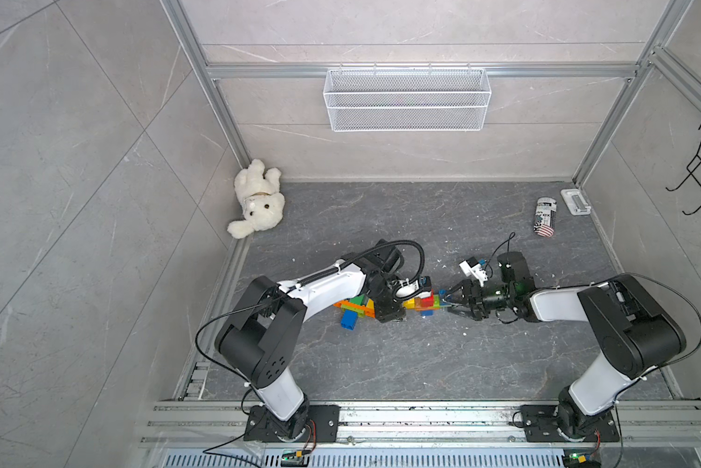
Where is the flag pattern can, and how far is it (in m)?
(545, 206), 1.112 m
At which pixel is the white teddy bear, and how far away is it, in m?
(258, 191), 1.093 m
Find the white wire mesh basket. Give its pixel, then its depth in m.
(457, 104), 0.955 m
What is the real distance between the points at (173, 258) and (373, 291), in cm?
52.4
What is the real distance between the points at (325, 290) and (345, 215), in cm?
58.9
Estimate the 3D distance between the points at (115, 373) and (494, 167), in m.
1.17
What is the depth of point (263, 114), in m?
1.06
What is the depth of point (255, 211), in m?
1.05
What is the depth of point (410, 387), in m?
0.80
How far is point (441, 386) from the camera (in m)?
0.81
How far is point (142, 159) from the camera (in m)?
0.74
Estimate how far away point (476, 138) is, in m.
1.14
